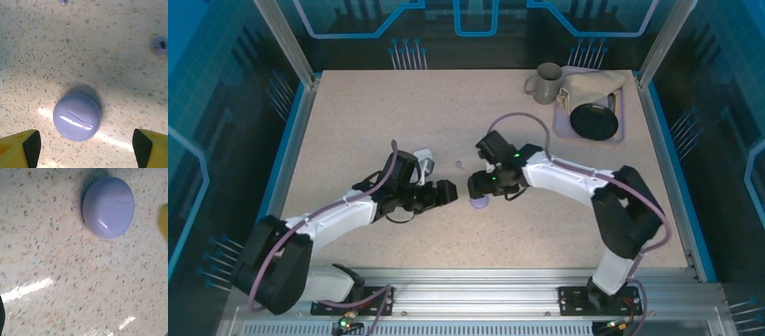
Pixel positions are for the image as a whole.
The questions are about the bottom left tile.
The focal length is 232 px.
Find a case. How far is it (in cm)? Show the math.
Position in the image: (108, 207)
Endpoints: (108, 177), (108, 239)
Size in the image = 239 - 177 = 62 px
Physical size ≈ 4.8 cm
Depth = focal length × physical size / size in the image = 232 × 4.8 / 62 = 18.0 cm
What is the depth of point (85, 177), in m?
0.179
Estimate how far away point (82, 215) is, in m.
0.182
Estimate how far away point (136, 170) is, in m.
0.222
